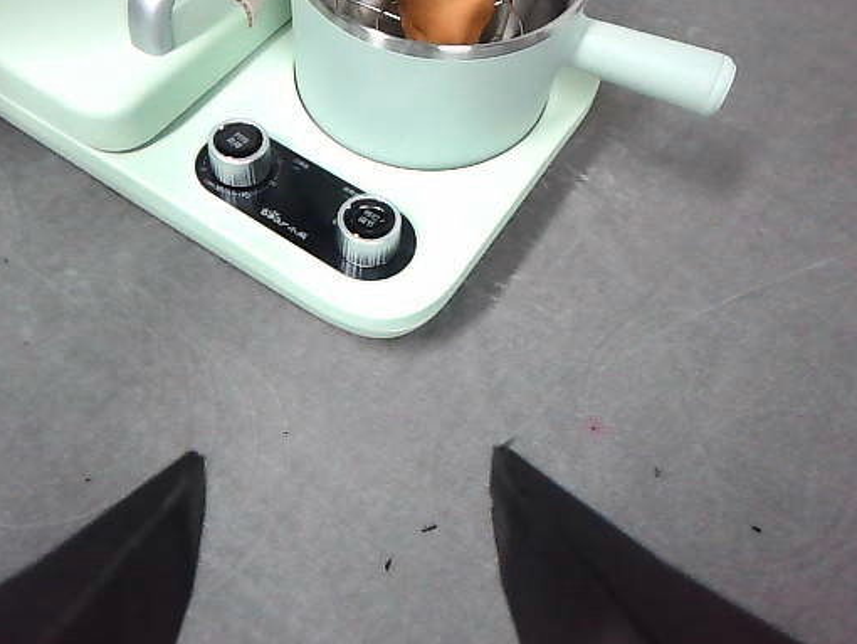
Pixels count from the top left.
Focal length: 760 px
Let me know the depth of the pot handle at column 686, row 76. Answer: 15.0 inches.
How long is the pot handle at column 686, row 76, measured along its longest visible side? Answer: 3.0 inches.
